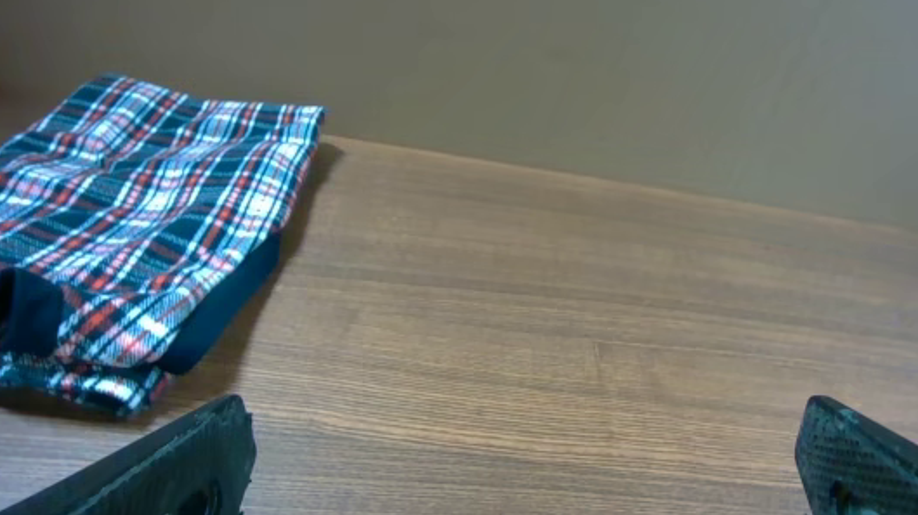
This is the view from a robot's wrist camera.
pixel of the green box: Not visible.
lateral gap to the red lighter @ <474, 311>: Not in view.
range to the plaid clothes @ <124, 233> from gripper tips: 14.6 in.
